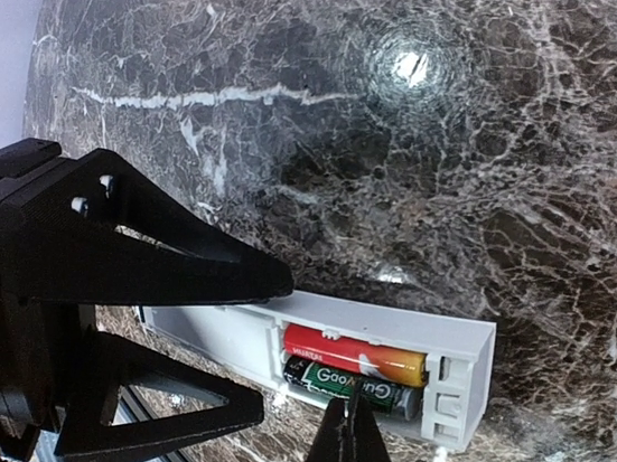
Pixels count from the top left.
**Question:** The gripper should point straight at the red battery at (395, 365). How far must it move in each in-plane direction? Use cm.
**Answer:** right 1.1 centimeters; up 1.7 centimeters

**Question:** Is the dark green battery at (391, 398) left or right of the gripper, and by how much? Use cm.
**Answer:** right 1.1 centimeters

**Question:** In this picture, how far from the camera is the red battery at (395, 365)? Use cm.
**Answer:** about 8.7 centimeters

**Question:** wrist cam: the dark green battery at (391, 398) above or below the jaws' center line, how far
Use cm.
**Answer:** up 0.7 centimeters

